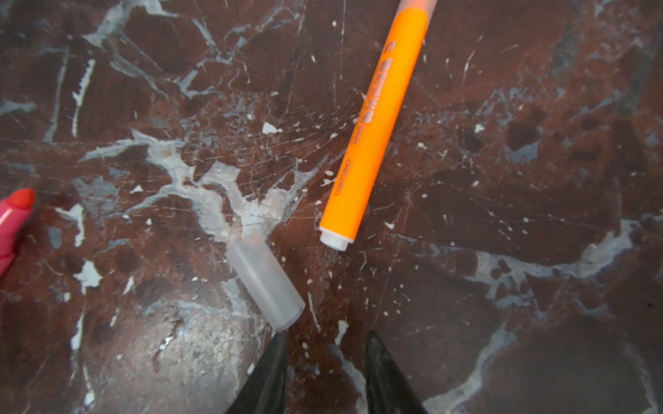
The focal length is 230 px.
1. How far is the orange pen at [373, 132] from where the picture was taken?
approximately 9.4 cm
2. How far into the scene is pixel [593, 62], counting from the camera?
approximately 11.7 cm
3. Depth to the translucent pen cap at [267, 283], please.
approximately 10.2 cm
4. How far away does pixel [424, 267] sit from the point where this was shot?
approximately 10.8 cm
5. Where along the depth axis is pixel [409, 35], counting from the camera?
approximately 9.7 cm
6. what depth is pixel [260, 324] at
approximately 10.2 cm
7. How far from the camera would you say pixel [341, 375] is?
approximately 10.3 cm
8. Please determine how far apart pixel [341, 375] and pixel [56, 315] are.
approximately 12.2 cm
